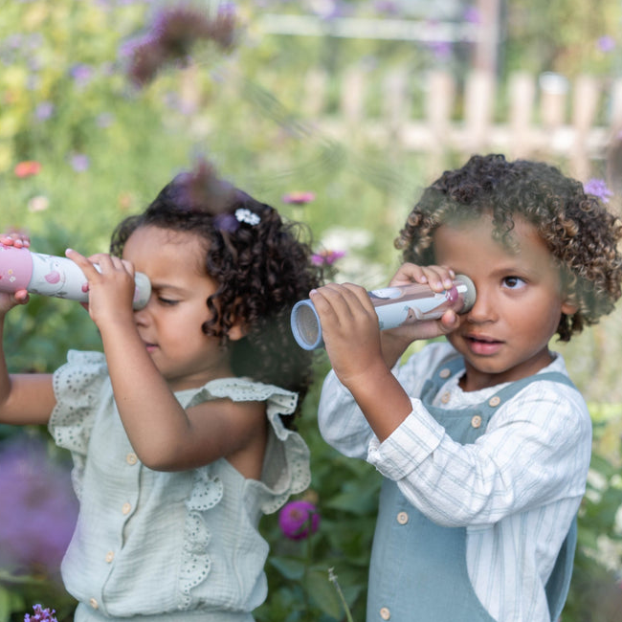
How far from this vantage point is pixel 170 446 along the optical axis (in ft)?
4.06

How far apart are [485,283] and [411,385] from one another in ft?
0.94

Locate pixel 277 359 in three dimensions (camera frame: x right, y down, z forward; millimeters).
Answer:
(-53, 78, 1523)

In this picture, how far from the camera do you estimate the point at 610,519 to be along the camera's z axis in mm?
1754

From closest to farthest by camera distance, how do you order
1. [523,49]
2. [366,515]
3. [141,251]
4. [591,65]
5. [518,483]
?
1. [518,483]
2. [141,251]
3. [366,515]
4. [591,65]
5. [523,49]

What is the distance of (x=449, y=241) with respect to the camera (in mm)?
1306

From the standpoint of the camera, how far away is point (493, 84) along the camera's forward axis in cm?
675

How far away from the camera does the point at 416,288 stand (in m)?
1.22

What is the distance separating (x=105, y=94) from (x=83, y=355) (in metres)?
2.90

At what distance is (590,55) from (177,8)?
7097 mm

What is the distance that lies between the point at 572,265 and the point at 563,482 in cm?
30

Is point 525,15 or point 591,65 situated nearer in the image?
point 591,65

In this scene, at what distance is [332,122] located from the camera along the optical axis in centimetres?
524

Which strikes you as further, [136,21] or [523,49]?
[523,49]

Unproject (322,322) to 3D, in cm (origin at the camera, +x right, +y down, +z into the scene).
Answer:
(1, 1, 110)

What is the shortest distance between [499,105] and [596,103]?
6.14ft

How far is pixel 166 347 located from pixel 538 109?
5031 millimetres

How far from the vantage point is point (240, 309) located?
1.43m

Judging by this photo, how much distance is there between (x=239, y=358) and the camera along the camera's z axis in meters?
1.51

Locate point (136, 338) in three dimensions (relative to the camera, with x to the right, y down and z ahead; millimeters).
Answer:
(-233, 36, 1256)

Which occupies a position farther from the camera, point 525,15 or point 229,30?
point 525,15

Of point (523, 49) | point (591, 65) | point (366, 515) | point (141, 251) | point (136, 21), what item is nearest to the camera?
point (141, 251)

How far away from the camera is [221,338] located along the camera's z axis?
142 centimetres
